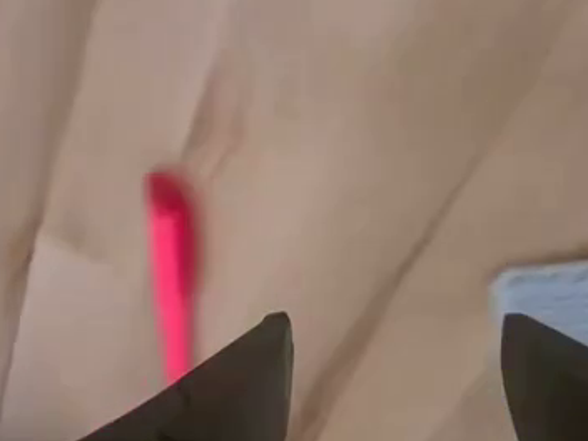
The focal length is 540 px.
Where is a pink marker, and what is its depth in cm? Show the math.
Position in the image: (166, 192)
Edges: (154, 277), (194, 275)
Span in pixels = √((194 - 154)² + (277 - 275)²) = 40 px
Actual span ≈ 1.5 cm
Distance from the camera = focal length × actual span / span in pixels = 540 × 1.5 / 40 = 20.2 cm
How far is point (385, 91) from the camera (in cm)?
17.3
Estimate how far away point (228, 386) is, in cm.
7.2
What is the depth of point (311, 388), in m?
0.23
